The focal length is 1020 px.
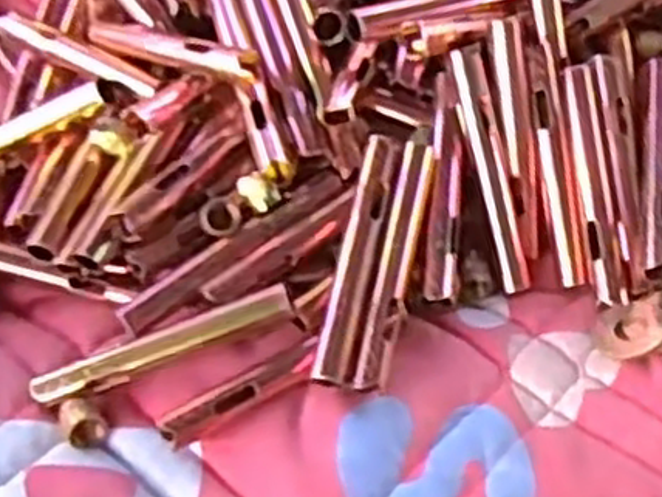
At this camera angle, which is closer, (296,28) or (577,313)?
(577,313)

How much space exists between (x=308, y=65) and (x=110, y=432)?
140mm

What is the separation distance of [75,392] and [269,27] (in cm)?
14.2

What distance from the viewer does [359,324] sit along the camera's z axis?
316mm

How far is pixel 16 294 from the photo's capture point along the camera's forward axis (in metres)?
0.379

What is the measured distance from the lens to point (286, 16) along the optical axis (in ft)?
1.211

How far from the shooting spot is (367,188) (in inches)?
12.96

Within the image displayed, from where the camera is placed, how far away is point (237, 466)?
1.027 feet

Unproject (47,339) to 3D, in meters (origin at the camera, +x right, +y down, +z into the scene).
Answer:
(-0.094, 0.030, 0.353)

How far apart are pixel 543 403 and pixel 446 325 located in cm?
4.2

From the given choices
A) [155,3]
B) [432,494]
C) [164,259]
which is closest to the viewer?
[432,494]

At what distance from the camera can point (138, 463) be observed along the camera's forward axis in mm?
317

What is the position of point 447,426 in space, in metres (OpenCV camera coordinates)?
(0.036, 0.054, 0.314)

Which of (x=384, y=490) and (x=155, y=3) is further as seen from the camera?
(x=155, y=3)

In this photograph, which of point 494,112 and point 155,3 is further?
point 155,3

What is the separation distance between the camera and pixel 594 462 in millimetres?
300

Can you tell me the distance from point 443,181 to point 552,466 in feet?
0.328

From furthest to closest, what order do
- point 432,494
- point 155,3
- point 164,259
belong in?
1. point 155,3
2. point 164,259
3. point 432,494

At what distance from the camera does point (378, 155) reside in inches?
13.10

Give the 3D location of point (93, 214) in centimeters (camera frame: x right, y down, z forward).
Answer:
(-8.0, -1.2, 35.8)

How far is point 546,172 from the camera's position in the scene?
13.57 inches
